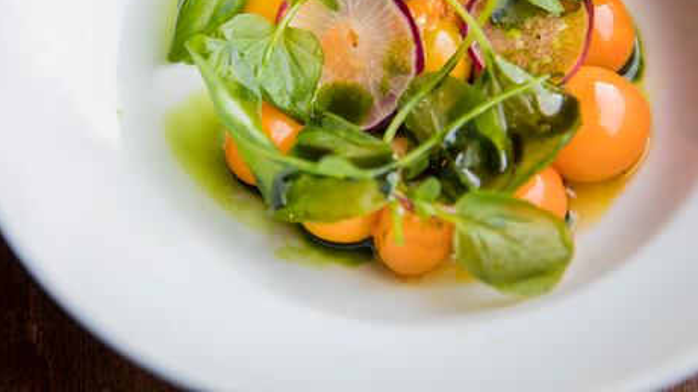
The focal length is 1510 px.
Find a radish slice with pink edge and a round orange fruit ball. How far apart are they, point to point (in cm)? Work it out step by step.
Radish slice with pink edge: at (362, 44), depth ≈ 36.2 cm
Round orange fruit ball: at (604, 127), depth ≈ 35.1 cm
Gap across the image ≈ 5.9 cm
Depth gap = 36.2 - 35.1 = 1.1 cm
Straight-line distance = √(gap across the image² + depth gap²) = √(5.9² + 1.1²) = 6.0 cm
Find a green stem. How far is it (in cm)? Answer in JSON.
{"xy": [458, 53], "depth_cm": 34.7}
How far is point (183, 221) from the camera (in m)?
0.342
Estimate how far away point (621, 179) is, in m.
0.361
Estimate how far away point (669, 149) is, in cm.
35.6
